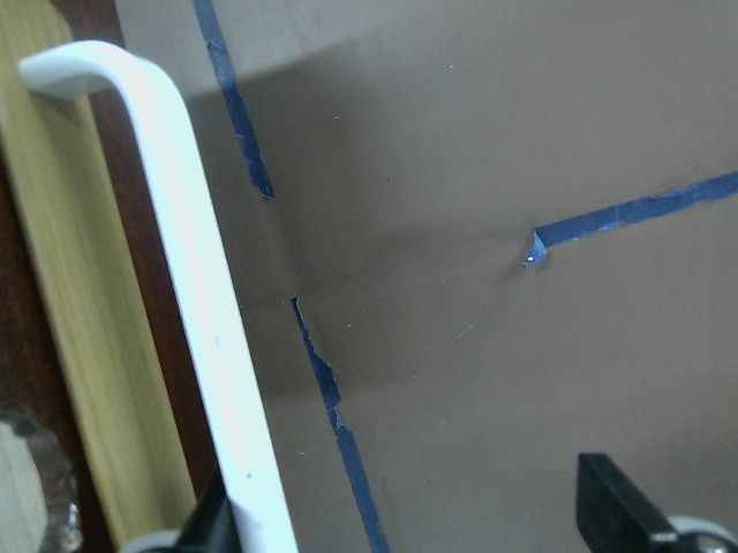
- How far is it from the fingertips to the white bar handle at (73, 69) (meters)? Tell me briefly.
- The gap from the gripper tips to the white bar handle at (73, 69) is around 0.141m.
